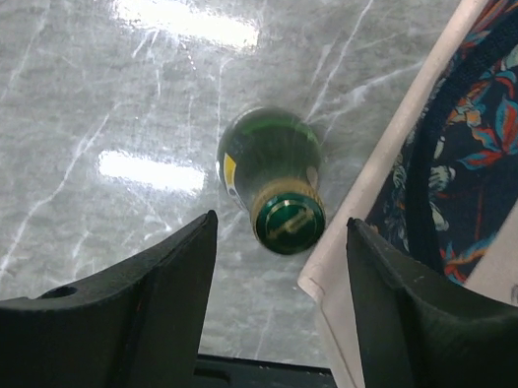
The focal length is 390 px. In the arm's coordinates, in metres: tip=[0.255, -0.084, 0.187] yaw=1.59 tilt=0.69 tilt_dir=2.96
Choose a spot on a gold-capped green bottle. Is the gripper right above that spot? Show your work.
Gold-capped green bottle: pixel (269, 152)
Spot straight below the gripper: (281, 224)
Offset right in the image ≈ -0.002 m
Offset up in the image ≈ 0.023 m
Image right, in the arm's axes = (cos(yaw), sin(yaw)) = (cos(1.59), sin(1.59)) = (-0.019, 1.000)
Image up, in the arm's axes = (-sin(yaw), cos(yaw)) = (-1.000, -0.019)
Move = offset right × image right + offset up × image up = -0.002 × (-0.019, 1.000) + 0.023 × (-1.000, -0.019) = (-0.023, -0.002) m
Target = tip + move = (0.255, -0.084) + (-0.023, -0.002) = (0.232, -0.086) m
Distance to move = √((-0.023)² + (-0.002)²) = 0.023 m
Lined up (within 0.02 m)? 0.023 ≥ 0.02, so no
